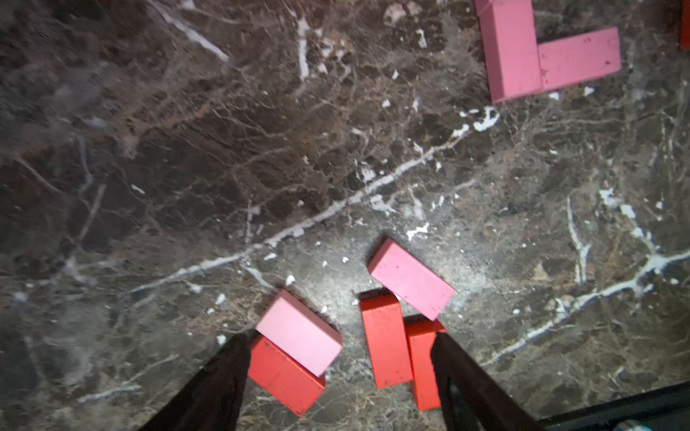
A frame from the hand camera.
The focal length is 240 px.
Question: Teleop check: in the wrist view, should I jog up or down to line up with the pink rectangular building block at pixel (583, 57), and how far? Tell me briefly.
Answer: Go 101 millimetres up.

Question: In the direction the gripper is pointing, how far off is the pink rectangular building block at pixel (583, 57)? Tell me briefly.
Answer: 138 millimetres.

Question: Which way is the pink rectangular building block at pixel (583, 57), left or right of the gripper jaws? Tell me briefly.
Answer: Should be right.

